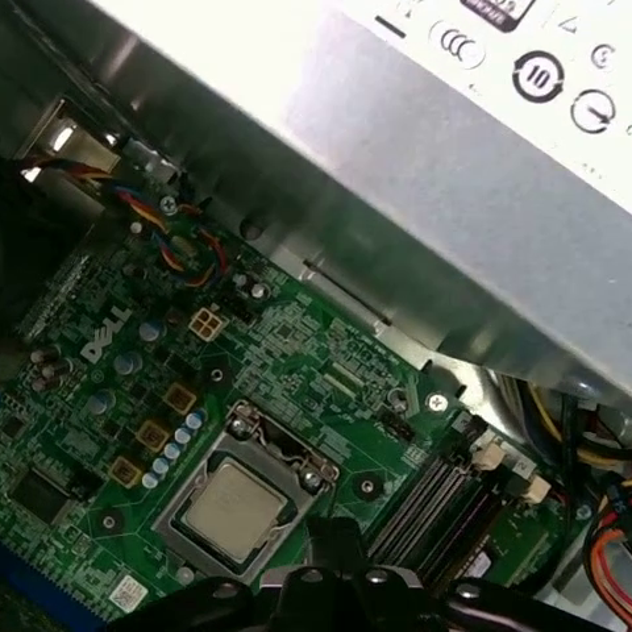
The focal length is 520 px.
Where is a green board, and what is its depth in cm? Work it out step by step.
Position in the image: (296, 361)
Edge pixels: (79, 599), (303, 286)
Apparent size = √((303 - 79)² + (599 - 286)²) = 385 px
True size ≈ 15.9 cm
Distance from the camera = focal length × true size / apparent size = 520 × 15.9 / 385 = 21.5 cm
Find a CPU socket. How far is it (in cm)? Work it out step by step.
Position in the image: (258, 479)
Edge pixels: (196, 566), (291, 435)
Apparent size = √((291 - 196)² + (566 - 435)²) = 162 px
True size ≈ 6.6 cm
Distance from the camera = focal length × true size / apparent size = 520 × 6.6 / 162 = 21.2 cm
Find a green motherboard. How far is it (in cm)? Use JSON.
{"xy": [109, 468], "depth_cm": 20.4}
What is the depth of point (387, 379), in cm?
21.0
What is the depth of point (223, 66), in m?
0.067
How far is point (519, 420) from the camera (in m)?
0.207
